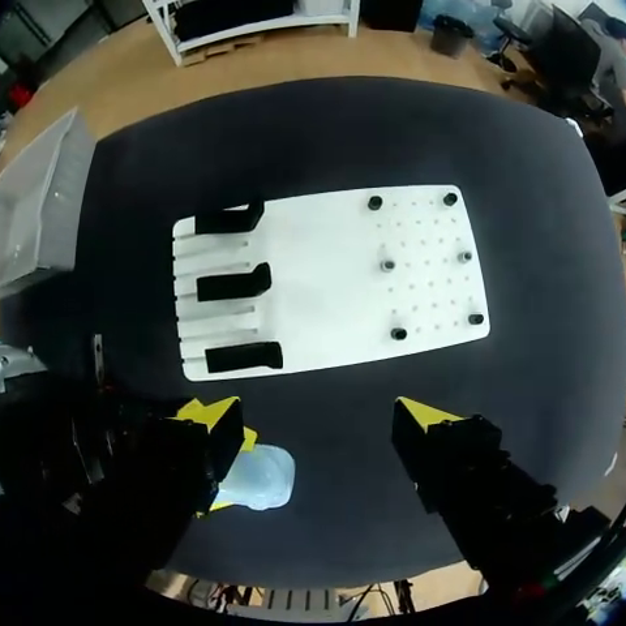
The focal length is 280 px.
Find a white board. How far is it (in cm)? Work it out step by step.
Location: (333, 307)
Endpoints: (315, 194), (338, 365)
Apparent size = √((338 - 315)² + (365 - 194)²) = 173 px
Actual size ≈ 15.8 cm
Depth = focal length × actual size / apparent size = 280 × 15.8 / 173 = 25.6 cm
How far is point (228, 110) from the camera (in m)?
0.258
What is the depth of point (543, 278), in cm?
25.1
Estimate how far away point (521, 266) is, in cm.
25.1
